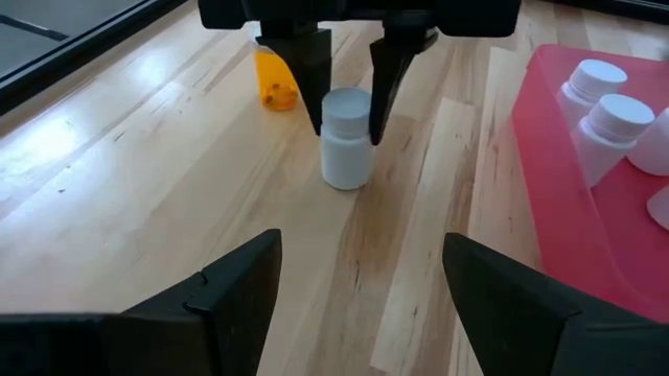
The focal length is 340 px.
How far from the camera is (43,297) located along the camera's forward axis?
0.202 m

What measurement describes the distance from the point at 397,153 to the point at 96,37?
0.340 meters

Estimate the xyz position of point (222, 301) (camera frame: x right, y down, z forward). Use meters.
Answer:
(-0.021, 0.020, 0.062)

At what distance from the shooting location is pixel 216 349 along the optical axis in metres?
0.060

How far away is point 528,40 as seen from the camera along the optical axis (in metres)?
0.465

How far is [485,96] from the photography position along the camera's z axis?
37.0 cm

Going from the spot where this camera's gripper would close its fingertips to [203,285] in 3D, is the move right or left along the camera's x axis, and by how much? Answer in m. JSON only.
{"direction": "left", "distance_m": 0.037}

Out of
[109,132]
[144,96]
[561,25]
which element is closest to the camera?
[109,132]

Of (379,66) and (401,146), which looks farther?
(401,146)

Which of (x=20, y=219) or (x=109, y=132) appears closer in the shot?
(x=20, y=219)

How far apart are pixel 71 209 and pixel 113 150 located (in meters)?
0.060

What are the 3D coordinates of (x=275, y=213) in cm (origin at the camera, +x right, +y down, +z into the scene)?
(-4.6, 1.7, 25.3)

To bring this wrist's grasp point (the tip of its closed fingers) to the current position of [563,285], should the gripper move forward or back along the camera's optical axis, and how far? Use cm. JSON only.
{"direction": "back", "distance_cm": 3.7}

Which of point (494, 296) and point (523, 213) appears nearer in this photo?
point (494, 296)

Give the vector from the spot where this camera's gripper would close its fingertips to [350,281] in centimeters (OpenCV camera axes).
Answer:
(-0.1, 4.1, 11.4)

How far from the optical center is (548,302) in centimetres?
6.4

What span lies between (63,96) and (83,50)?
0.063 metres

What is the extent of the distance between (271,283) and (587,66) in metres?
0.324

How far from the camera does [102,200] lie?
0.248m

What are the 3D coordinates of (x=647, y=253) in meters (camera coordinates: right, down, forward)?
(0.236, 0.047, 0.254)

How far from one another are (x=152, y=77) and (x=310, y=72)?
213 millimetres

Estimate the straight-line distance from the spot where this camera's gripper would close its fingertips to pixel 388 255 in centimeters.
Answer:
13.4

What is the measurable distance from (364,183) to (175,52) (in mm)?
273

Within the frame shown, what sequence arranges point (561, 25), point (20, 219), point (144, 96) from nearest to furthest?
1. point (20, 219)
2. point (144, 96)
3. point (561, 25)

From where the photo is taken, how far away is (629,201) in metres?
0.286

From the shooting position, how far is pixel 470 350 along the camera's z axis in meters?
0.201

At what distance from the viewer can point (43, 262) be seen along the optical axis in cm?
21.5
